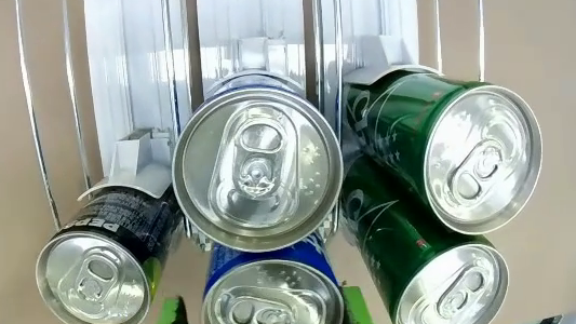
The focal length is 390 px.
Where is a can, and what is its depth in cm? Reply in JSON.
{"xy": [272, 305], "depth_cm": 13.3}
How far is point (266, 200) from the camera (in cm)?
11.7
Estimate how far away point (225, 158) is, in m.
0.11
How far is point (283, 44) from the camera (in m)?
0.22
